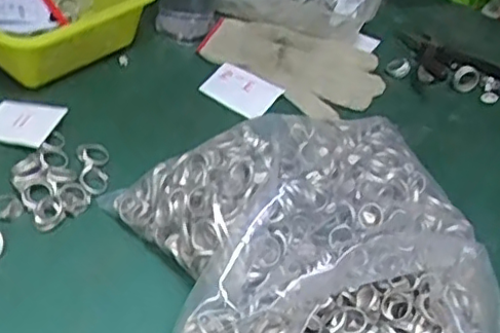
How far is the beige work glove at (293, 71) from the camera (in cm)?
72.2
